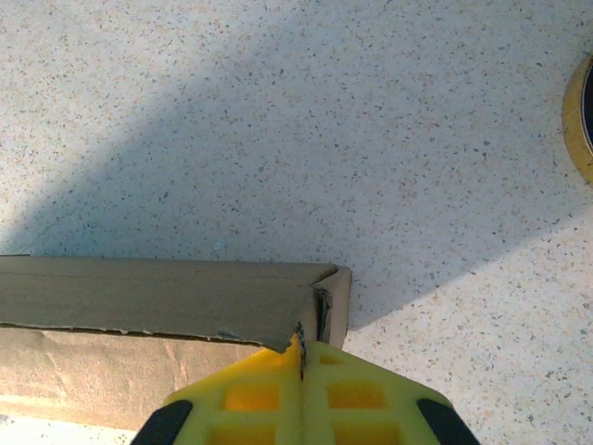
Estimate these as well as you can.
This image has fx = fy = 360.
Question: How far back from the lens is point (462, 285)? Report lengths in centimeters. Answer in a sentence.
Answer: Relative to the camera, point (462, 285) sits at a depth of 25.7 centimeters.

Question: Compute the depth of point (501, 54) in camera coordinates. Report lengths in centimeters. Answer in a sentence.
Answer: In this image, the depth of point (501, 54) is roughly 27.0 centimeters.

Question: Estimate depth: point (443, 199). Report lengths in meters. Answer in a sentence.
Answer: The camera sees point (443, 199) at a depth of 0.266 meters.

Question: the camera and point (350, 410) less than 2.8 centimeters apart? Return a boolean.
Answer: false

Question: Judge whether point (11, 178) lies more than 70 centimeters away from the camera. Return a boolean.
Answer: false

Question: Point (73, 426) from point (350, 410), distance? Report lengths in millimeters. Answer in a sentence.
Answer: The distance of point (73, 426) from point (350, 410) is about 336 millimeters.

